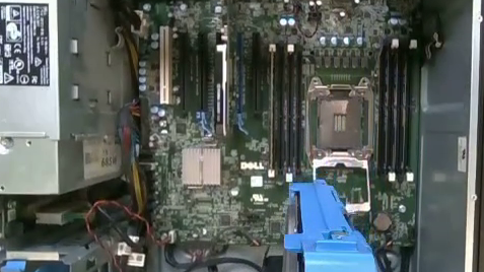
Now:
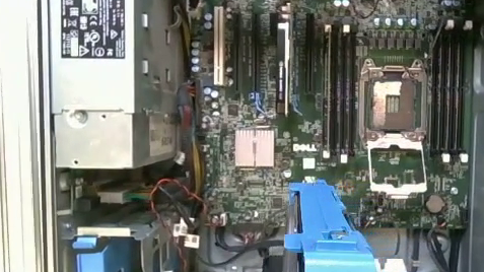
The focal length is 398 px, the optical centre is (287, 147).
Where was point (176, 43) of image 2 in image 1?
[120, 63]
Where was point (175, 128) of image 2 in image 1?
[119, 147]
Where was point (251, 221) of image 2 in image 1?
[199, 239]
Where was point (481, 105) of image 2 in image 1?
[427, 124]
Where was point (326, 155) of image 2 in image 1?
[271, 174]
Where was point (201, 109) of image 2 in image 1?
[149, 127]
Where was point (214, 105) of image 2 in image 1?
[162, 123]
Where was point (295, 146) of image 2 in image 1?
[243, 164]
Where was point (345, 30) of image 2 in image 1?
[290, 50]
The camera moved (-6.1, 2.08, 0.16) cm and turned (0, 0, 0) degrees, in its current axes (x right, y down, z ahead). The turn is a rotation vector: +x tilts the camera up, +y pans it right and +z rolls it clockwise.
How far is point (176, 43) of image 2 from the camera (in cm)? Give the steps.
Same point in image 1: (120, 63)
Lens distortion: small
With the camera's turn undone = (120, 63) rotated by (0, 0, 0) degrees = (120, 63)
Parallax in x = 120 − 176 = -56 px
Pixels from centre = 120 − 287 = -167 px
Depth = (focal length × move right − pixels from centre × move ahead) ÷ parallax = (398 × (-6.1) − (-167) × 0.16) ÷ (-56) = (-2427.8 − (-26.72)) ÷ (-56) = -2401.08 ÷ (-56) = 42.9 cm
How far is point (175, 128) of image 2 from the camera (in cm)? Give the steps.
Same point in image 1: (119, 147)
Lens distortion: small
With the camera's turn undone = (119, 147) rotated by (0, 0, 0) degrees = (119, 147)
Parallax in x = 119 − 175 = -56 px
Pixels from centre = 119 − 287 = -168 px
Depth = (focal length × move right − pixels from centre × move ahead) ÷ parallax = (398 × (-6.1) − (-168) × 0.16) ÷ (-56) = (-2427.8 − (-26.88)) ÷ (-56) = -2400.92 ÷ (-56) = 42.9 cm
